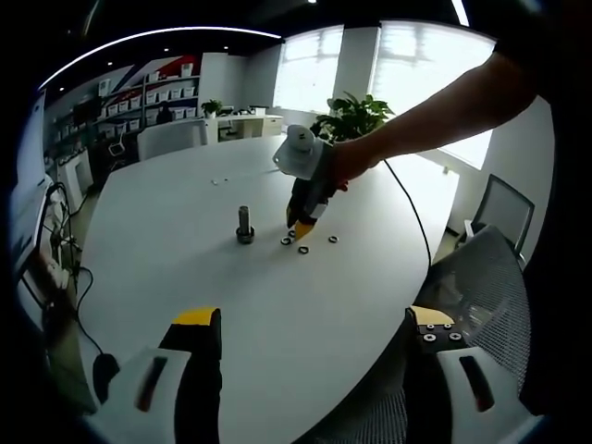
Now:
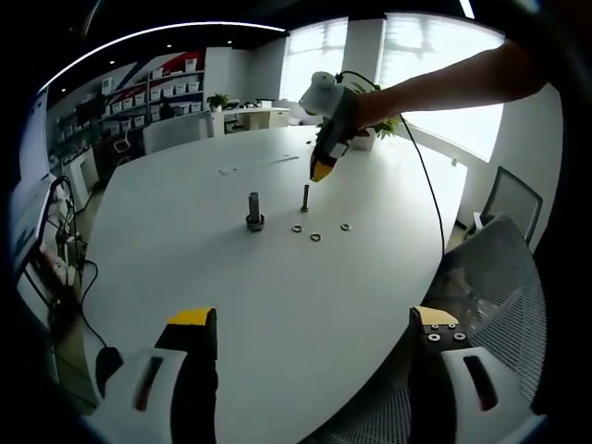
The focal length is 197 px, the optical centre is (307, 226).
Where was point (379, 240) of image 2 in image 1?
[366, 252]
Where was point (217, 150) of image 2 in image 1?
[210, 159]
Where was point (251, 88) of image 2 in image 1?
[245, 94]
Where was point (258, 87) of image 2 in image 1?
[253, 93]
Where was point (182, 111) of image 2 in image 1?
[177, 116]
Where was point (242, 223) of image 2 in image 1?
[233, 235]
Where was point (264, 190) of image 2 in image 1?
[254, 201]
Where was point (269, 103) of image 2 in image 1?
[263, 110]
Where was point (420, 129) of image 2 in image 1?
hidden
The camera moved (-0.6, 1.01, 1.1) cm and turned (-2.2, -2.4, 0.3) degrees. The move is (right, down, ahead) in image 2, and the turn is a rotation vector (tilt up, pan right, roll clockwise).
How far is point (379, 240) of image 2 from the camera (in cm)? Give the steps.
In image 1: (366, 252)
Lens distortion: small
Corrected for the turn = (366, 252) rotated by (2.2, 2.4, -0.3) degrees = (375, 244)
Shift in x = 375 - 379 = -4 px, too small to triangulate
Depth by eye ≈ 36.5 cm
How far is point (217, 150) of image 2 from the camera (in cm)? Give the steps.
In image 1: (210, 159)
Lens distortion: too large to triangulate
Depth by eye ≈ 75.0 cm
